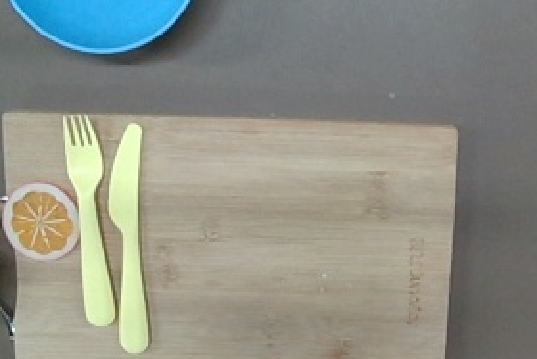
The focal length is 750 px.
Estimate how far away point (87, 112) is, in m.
0.55
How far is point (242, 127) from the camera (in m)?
0.54
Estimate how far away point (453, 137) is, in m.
0.54
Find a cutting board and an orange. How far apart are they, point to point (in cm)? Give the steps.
Cutting board: at (294, 244), depth ≈ 55.3 cm
Orange: at (39, 212), depth ≈ 54.1 cm
Difference across the image ≈ 18.7 cm
Depth difference = 55.3 - 54.1 = 1.2 cm
Straight-line distance = √(difference across the image² + depth difference²) = √(18.7² + 1.2²) = 18.7 cm
